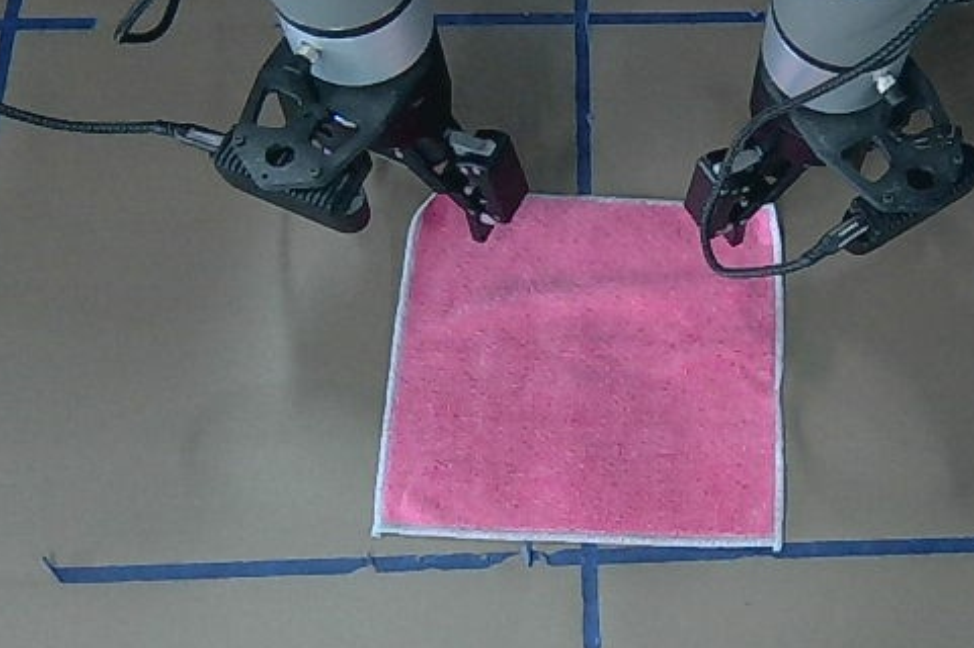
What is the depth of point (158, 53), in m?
0.962
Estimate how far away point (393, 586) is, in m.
0.819
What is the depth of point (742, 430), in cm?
86.4
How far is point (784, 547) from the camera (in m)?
0.839
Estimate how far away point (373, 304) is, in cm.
89.0
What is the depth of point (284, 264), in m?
0.905
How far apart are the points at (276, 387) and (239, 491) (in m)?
0.070
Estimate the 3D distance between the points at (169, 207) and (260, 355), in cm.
12.8
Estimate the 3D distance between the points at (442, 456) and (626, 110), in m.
0.279
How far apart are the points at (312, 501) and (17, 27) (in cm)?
41.6
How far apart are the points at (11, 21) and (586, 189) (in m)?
0.419
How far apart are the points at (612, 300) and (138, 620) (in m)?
0.341
